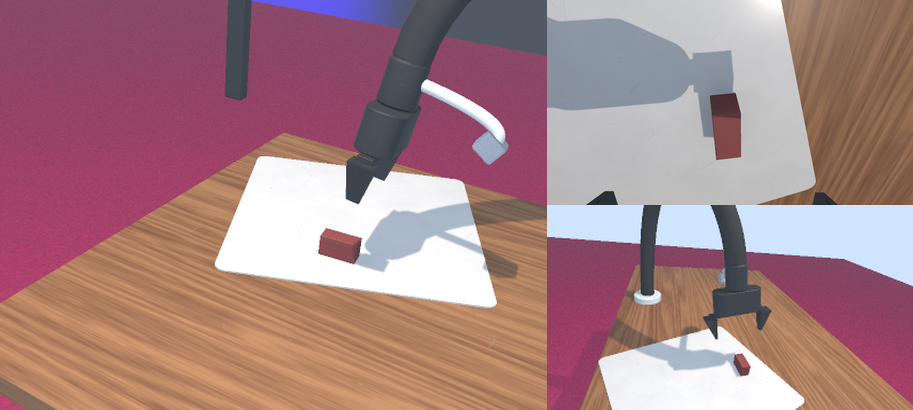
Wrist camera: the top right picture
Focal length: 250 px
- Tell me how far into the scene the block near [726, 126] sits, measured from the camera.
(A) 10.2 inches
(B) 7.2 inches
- B
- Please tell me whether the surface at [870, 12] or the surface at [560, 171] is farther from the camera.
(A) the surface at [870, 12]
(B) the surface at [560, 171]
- B
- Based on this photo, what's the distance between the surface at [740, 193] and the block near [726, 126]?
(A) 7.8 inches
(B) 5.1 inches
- B
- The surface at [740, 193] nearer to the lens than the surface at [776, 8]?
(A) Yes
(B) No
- B
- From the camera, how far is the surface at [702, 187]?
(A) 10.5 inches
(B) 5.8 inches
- A
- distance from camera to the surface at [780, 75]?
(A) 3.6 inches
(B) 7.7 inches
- B
